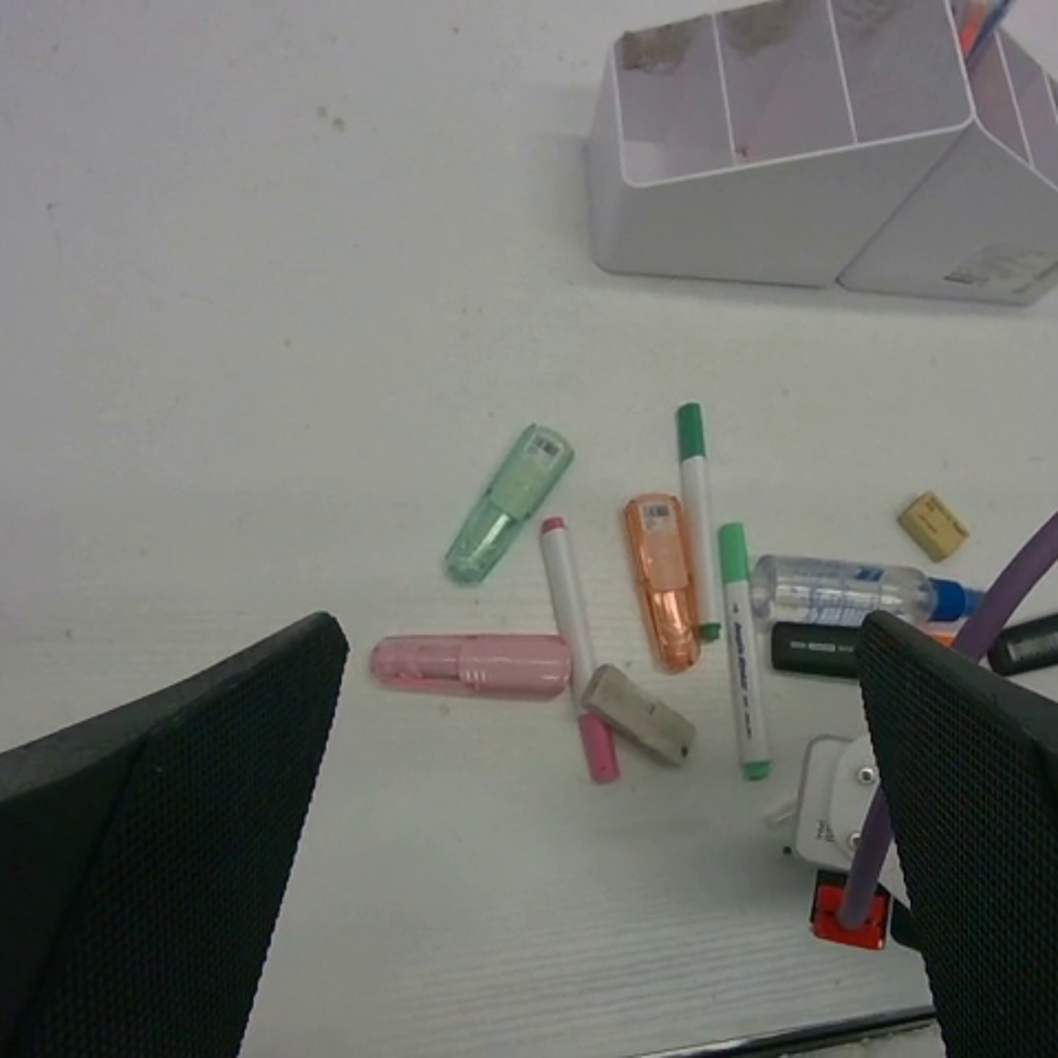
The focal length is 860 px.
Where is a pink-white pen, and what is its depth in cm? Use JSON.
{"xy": [563, 574], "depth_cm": 39.9}
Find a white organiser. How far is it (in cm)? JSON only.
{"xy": [783, 142], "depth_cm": 40.5}
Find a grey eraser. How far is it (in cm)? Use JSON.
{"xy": [616, 699], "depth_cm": 37.4}
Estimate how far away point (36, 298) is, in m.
0.383
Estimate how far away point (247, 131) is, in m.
0.435
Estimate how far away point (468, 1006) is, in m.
0.342
